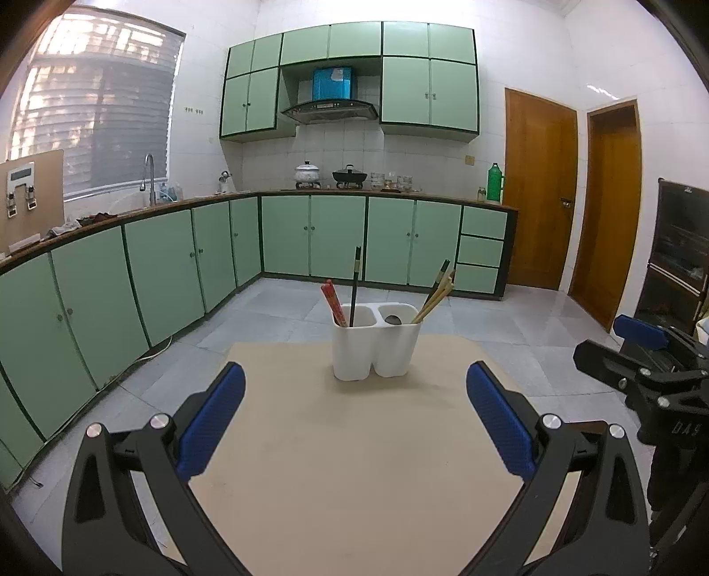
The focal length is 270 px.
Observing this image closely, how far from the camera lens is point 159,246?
1.173 metres

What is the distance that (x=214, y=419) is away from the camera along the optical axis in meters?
0.086

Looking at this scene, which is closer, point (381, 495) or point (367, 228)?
point (381, 495)

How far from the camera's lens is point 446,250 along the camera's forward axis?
6.723 feet

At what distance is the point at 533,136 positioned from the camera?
1.958 metres

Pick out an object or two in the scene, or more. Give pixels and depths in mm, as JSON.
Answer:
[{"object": "beige desk", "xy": [355, 465], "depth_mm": 308}, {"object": "spoon", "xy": [392, 319], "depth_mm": 435}, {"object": "white two-cell holder", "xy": [371, 344], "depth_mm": 448}]

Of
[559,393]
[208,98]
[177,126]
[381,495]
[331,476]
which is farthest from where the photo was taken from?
[208,98]

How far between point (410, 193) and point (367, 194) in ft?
1.085

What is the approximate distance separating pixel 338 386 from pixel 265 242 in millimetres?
2109

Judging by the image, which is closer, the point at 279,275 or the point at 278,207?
the point at 278,207

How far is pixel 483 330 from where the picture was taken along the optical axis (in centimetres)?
165.8

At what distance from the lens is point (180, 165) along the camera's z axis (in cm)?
173.4

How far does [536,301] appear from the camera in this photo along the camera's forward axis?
212.6cm

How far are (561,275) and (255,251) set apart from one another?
3177 millimetres

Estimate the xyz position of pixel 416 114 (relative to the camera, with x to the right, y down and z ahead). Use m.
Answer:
(0.472, -1.368, 1.773)

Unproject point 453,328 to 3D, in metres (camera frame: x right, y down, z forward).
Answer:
(0.635, 0.250, 1.692)

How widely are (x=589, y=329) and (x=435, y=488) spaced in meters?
2.280

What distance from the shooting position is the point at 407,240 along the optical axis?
2.085 m
